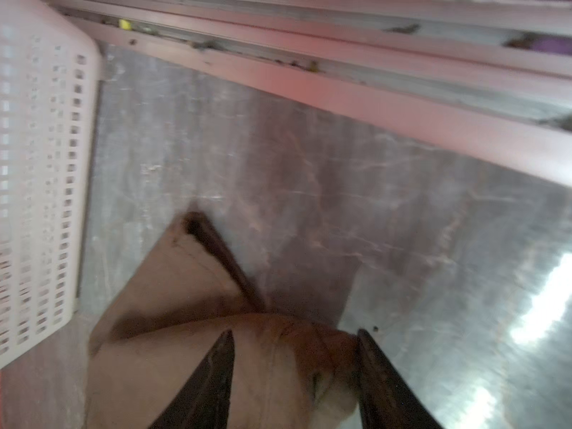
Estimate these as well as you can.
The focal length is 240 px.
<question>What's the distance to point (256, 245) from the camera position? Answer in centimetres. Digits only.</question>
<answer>15.1</answer>
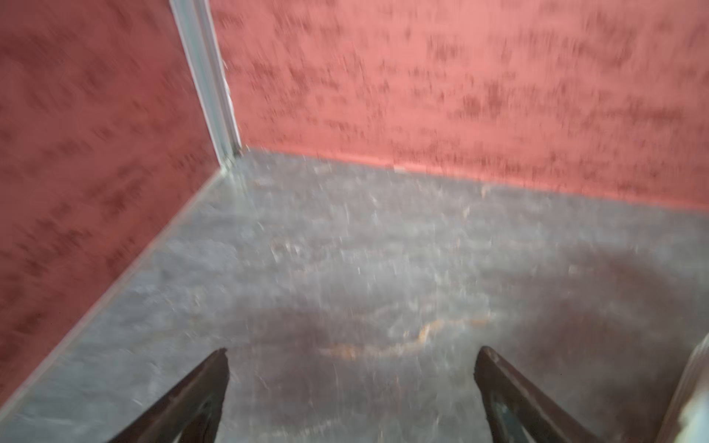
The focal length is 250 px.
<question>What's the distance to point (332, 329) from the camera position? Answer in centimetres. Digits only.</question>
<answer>23.9</answer>
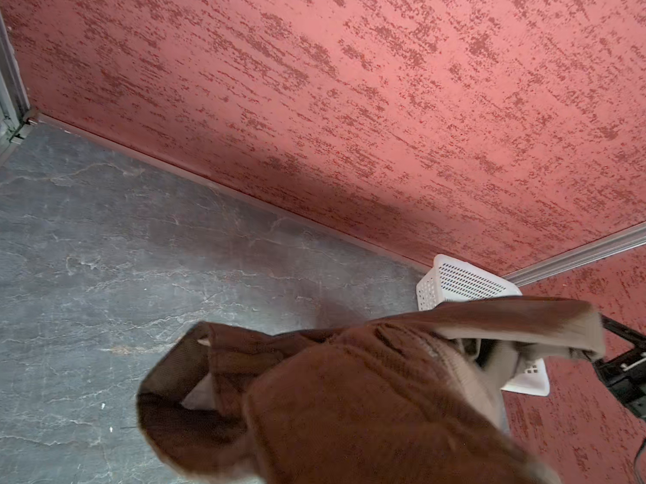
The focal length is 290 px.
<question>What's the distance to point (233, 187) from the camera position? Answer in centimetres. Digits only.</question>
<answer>61.1</answer>
